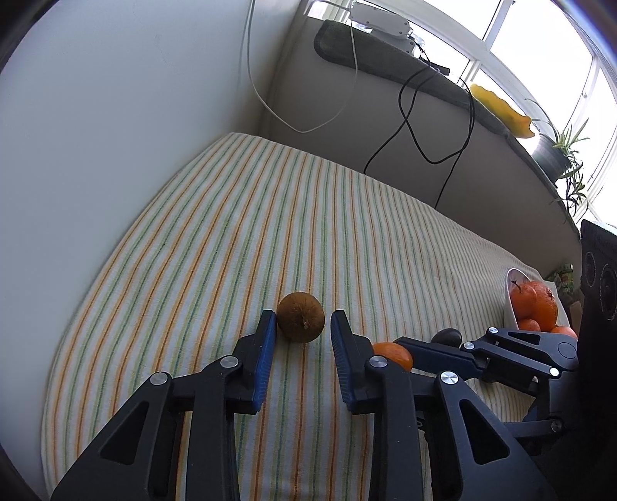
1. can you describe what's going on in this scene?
a black two-fingered gripper is reaching over a surface covered in striped cloth, with a small round brown object between its fingertips. another piece of black robotic hardware is on the right, near a container of reddish-orange round things. behind it all there's a pale wall, some hanging cables and a bright window with a potted plant on the ledge.
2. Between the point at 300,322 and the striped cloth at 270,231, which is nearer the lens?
The point at 300,322
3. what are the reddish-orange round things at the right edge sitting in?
a white-rimmed container
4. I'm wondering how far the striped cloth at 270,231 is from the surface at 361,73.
0.356 m
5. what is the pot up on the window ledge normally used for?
holding a growing plant
